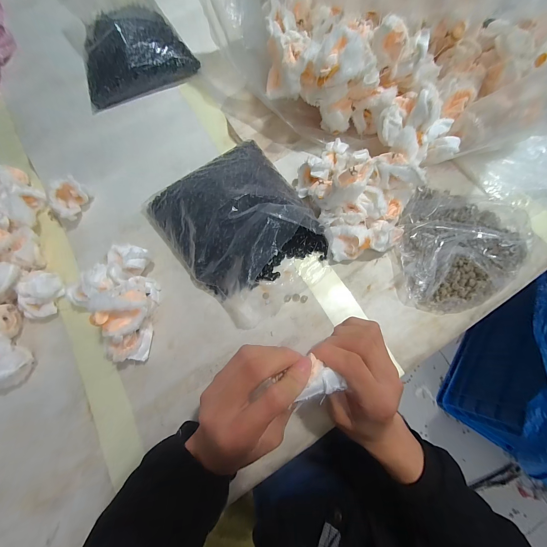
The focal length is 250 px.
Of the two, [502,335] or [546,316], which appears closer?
[546,316]

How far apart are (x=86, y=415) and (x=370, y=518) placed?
38.0 centimetres

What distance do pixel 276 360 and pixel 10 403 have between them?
353 millimetres

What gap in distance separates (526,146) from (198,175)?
1.639ft

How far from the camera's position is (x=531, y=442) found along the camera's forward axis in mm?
569

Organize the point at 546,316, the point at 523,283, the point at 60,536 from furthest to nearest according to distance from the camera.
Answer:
the point at 546,316 > the point at 523,283 > the point at 60,536

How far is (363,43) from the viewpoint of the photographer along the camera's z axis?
31.4 cm

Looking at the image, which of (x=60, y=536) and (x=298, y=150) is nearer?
(x=60, y=536)

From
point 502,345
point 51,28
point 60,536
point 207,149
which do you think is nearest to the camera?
point 60,536

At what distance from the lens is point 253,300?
342mm

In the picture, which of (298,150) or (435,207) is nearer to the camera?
(435,207)

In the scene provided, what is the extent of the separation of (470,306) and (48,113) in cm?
73.4

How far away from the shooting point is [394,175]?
32.0cm

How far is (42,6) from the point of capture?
0.485 m

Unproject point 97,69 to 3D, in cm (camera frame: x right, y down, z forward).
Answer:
(-28.9, -33.6, 41.2)

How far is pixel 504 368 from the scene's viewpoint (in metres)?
0.791

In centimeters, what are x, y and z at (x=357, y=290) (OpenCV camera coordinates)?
(11.4, 2.3, 34.0)

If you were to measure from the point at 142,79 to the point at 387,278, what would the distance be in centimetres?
51.5

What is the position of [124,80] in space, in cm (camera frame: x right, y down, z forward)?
(-24.9, -32.4, 42.1)

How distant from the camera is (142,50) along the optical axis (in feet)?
1.334

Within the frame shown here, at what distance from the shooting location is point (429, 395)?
93.4cm

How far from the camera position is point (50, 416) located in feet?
0.991

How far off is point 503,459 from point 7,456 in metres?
1.302
